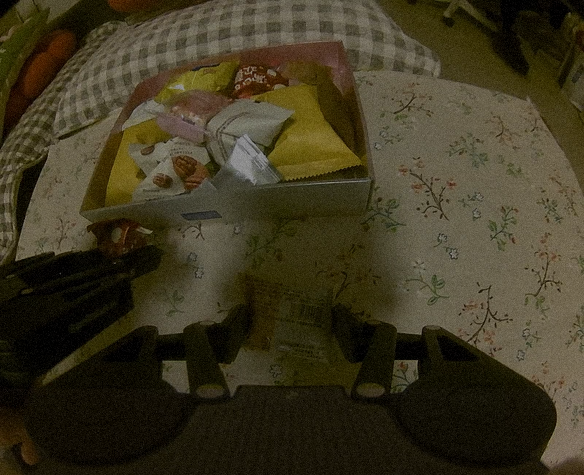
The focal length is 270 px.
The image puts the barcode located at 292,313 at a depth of 13.8 centimeters.
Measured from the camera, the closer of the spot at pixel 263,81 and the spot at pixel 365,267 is the spot at pixel 365,267.
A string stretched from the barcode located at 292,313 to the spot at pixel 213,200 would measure 9.5 centimeters.
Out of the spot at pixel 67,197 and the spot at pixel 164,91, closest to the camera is the spot at pixel 164,91.
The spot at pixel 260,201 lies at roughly 18.3 centimeters from the camera.
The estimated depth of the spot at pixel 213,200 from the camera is 18.0 centimeters.
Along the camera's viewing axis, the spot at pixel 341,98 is 20.7 centimeters out.
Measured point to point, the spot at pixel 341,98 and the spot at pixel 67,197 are 34.9 centimeters apart.
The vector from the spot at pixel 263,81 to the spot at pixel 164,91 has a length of 10.5 centimeters.
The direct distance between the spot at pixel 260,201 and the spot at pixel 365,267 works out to 8.7 centimeters.
